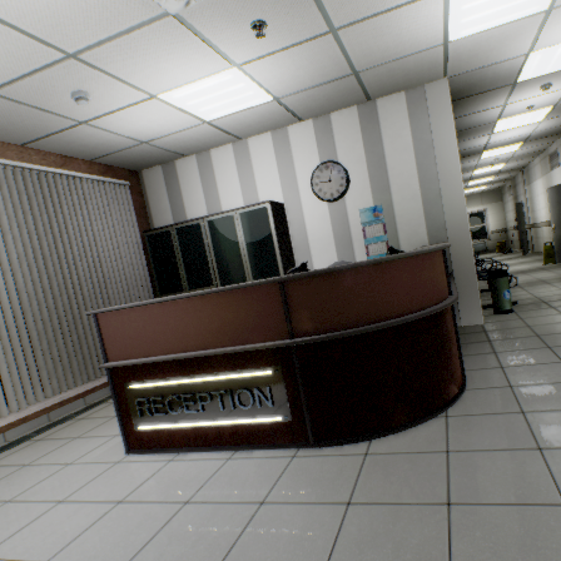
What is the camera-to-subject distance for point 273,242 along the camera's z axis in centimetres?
575

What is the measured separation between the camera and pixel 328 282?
8.55 ft

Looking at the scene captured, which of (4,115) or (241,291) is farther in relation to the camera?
(4,115)

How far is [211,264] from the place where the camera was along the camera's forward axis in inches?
243

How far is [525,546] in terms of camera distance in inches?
56.7

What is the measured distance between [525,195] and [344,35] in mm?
14328

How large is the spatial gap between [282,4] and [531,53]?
350 centimetres

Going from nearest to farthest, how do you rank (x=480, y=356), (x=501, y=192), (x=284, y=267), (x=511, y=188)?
1. (x=480, y=356)
2. (x=284, y=267)
3. (x=511, y=188)
4. (x=501, y=192)

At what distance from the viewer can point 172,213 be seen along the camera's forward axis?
6999mm

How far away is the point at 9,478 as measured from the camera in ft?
11.2

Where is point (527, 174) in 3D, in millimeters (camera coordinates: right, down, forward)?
(9224, -3928, 14177)

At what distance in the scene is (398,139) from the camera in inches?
216

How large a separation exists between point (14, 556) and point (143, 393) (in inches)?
46.6

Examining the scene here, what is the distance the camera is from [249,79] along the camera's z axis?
14.6 ft

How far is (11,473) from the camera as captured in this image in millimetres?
3511

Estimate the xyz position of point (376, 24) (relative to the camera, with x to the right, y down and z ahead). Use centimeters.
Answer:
(90, -235, 373)

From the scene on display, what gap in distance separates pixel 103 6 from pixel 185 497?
3368 mm

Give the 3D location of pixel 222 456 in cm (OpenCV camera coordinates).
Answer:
(-41, 128, 291)

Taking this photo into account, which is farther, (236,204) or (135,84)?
(236,204)

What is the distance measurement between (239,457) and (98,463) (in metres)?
1.27

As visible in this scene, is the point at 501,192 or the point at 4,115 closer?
the point at 4,115

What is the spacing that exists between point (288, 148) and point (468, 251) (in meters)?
3.01

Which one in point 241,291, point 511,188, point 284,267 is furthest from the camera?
point 511,188
